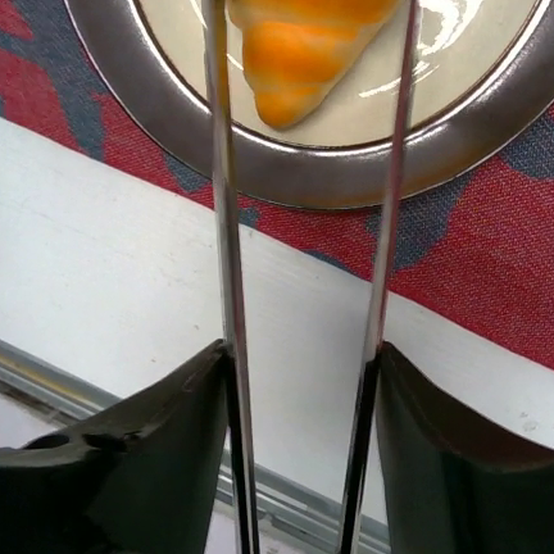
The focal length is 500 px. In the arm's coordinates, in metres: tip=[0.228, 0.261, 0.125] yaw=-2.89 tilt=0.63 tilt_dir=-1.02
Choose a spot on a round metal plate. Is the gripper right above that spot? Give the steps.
Round metal plate: pixel (312, 177)
Going straight down, the gripper lands at: (356, 274)
Gap right in the picture ≈ -0.017 m
Gap up in the picture ≈ 0.047 m
Picture right, in the arm's axes = (cos(yaw), sin(yaw)) = (cos(-2.89), sin(-2.89)) = (-0.969, -0.249)
Picture up, in the arm's axes = (-sin(yaw), cos(yaw)) = (0.249, -0.969)
Move = gap right × picture right + gap up × picture up = -0.017 × (-0.969, -0.249) + 0.047 × (0.249, -0.969) = (0.028, -0.041) m
New position = tip + move = (0.228, 0.261) + (0.028, -0.041) = (0.256, 0.220) m
Length of the move = √(0.028² + (-0.041)²) = 0.050 m
Lined up (within 0.02 m)? 0.050 ≥ 0.02, so no
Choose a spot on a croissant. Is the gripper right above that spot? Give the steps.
Croissant: pixel (305, 30)
Going straight down, the gripper lands at: (356, 274)
Gap right in the picture ≈ -0.013 m
Gap up in the picture ≈ 0.099 m
Picture right, in the arm's axes = (cos(yaw), sin(yaw)) = (cos(-2.89), sin(-2.89)) = (-0.969, -0.249)
Picture up, in the arm's axes = (-sin(yaw), cos(yaw)) = (0.249, -0.969)
Move = gap right × picture right + gap up × picture up = -0.013 × (-0.969, -0.249) + 0.099 × (0.249, -0.969) = (0.037, -0.093) m
New position = tip + move = (0.228, 0.261) + (0.037, -0.093) = (0.265, 0.168) m
Length of the move = √(0.037² + (-0.093)²) = 0.100 m
Lined up (within 0.02 m)? 0.100 ≥ 0.02, so no
